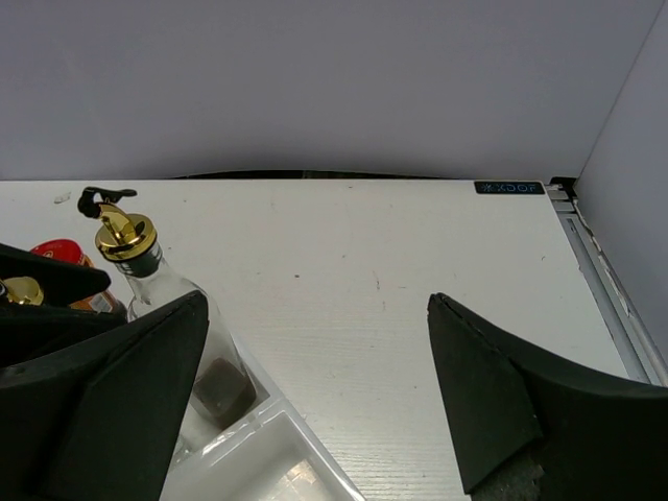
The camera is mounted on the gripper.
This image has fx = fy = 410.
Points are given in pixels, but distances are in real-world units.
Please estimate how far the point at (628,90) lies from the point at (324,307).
0.510 meters.

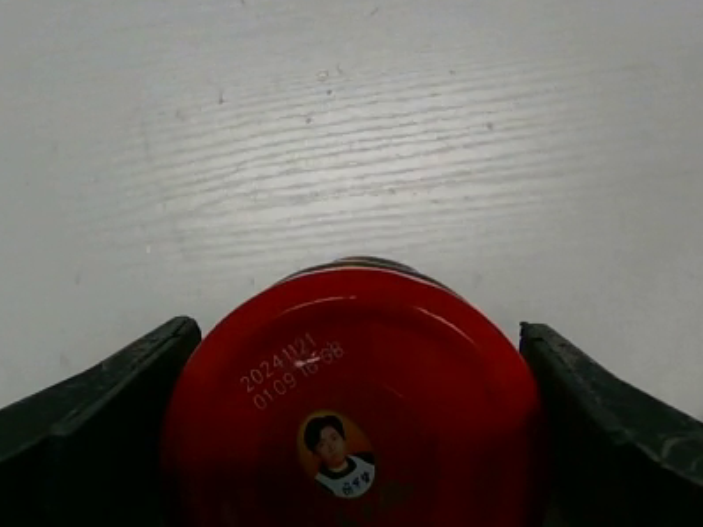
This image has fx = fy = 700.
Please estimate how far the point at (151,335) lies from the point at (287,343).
0.041 meters.

